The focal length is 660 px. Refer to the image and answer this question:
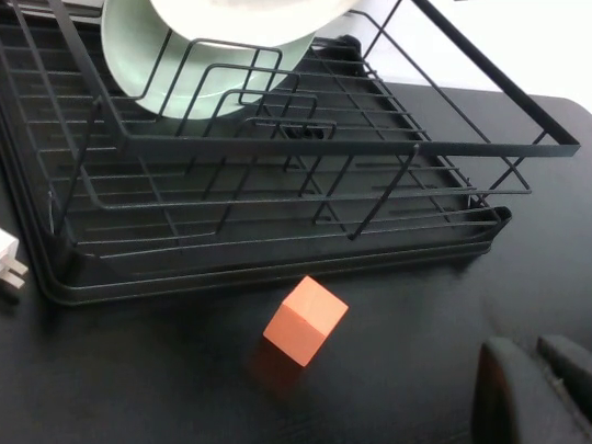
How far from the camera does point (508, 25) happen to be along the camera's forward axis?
0.924 m

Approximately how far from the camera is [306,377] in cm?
44.1

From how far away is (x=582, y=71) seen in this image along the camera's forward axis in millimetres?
1096

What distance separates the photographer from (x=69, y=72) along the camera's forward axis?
55.4 centimetres

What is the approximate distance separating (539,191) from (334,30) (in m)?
0.314

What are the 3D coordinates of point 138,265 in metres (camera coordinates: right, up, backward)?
(-0.101, -0.028, -0.423)

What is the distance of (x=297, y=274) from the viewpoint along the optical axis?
1.670ft

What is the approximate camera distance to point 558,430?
3.27 inches

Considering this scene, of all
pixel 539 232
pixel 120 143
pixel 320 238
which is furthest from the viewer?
pixel 539 232

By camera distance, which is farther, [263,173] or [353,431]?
[263,173]

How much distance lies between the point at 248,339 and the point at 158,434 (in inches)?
3.82

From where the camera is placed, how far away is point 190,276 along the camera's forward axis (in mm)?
445

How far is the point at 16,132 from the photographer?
456 mm

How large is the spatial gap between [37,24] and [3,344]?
1.086ft

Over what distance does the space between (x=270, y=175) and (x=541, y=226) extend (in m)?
0.340

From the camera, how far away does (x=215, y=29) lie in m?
0.518

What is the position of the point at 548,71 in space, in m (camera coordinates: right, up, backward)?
(0.392, 0.234, -1.054)

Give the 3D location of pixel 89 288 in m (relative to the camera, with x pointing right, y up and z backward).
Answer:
(-0.126, -0.041, -0.401)

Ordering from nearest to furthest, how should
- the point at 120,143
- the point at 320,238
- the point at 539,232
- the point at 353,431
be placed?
the point at 120,143
the point at 353,431
the point at 320,238
the point at 539,232

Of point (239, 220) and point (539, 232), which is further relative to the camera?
point (539, 232)

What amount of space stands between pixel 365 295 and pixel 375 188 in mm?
152

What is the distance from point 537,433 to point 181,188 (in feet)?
1.476
